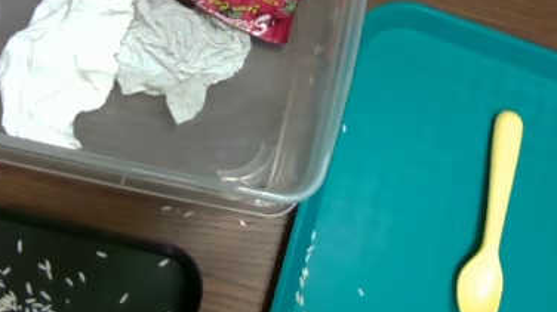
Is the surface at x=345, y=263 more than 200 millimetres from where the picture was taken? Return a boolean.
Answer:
True
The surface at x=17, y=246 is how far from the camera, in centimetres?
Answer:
29.4 centimetres.
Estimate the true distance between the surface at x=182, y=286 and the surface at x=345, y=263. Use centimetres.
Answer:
11.0 centimetres.
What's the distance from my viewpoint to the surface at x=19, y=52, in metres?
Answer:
0.283 metres.
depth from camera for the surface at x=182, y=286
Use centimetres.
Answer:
30.8 centimetres.
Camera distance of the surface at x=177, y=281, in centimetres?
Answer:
30.8 centimetres.
